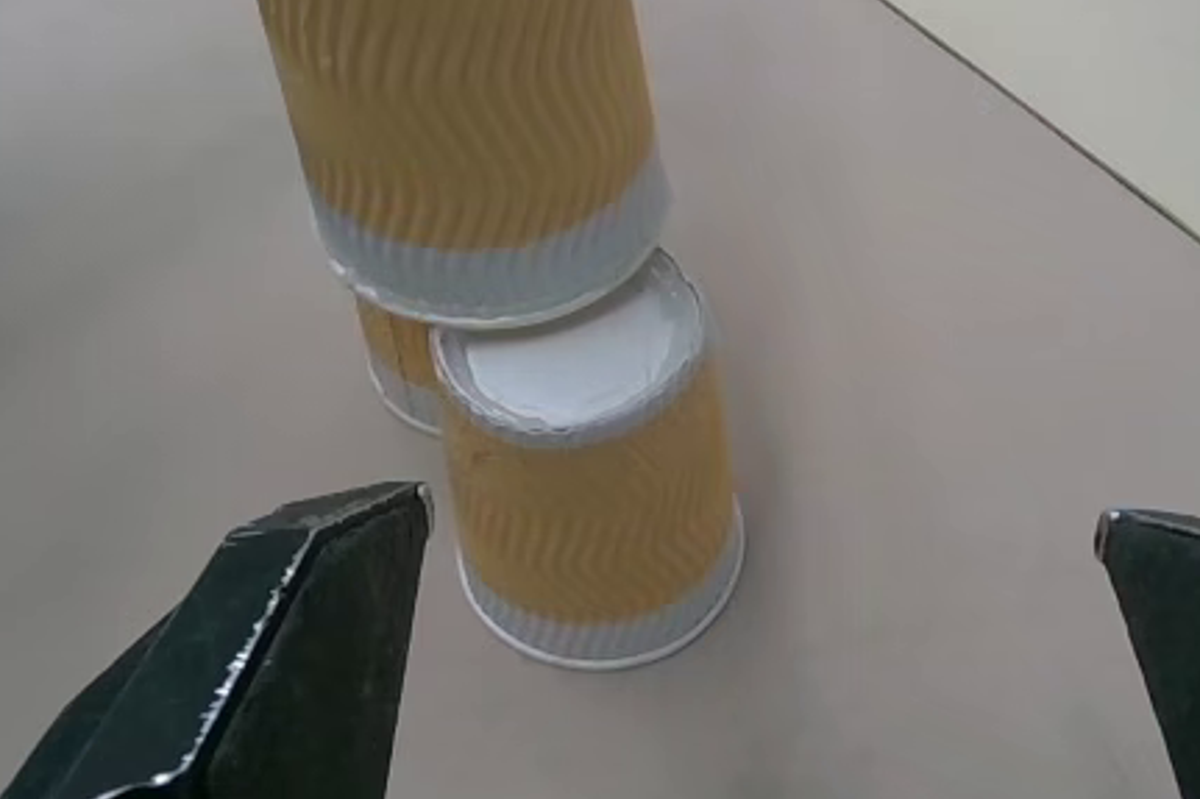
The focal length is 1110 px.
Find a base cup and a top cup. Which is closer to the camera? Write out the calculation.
Base cup: pixel (588, 471), depth ~ 20.1 cm
Top cup: pixel (441, 51), depth ~ 15.7 cm
Compare the depths: 15.7 < 20.1
Closer: top cup
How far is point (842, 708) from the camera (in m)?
0.252
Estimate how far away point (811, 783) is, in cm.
24.2
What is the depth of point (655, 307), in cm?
20.4
